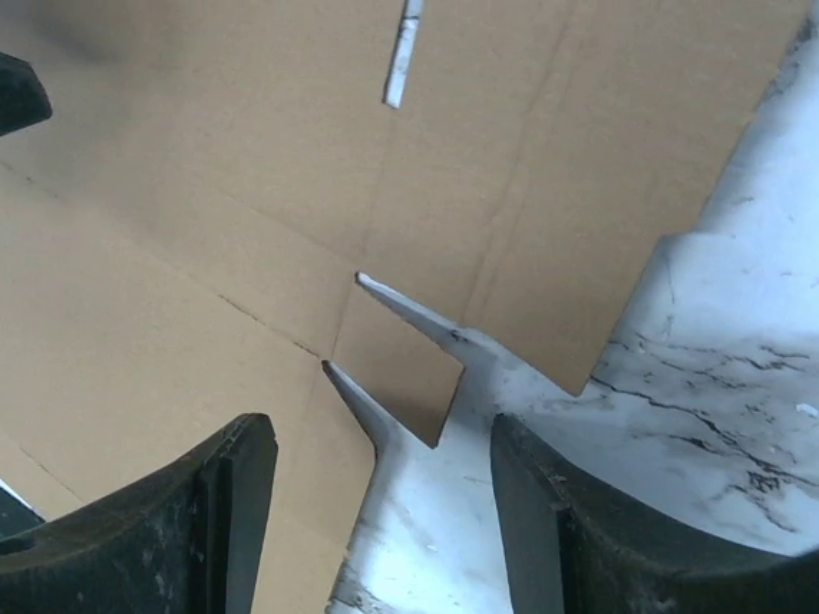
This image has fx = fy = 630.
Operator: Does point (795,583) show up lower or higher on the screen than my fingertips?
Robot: Lower.
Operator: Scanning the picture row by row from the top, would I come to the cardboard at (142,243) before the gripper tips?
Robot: Yes.
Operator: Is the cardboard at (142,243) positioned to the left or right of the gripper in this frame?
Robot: Left.
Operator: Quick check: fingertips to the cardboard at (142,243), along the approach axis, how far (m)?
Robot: 0.073 m forward.
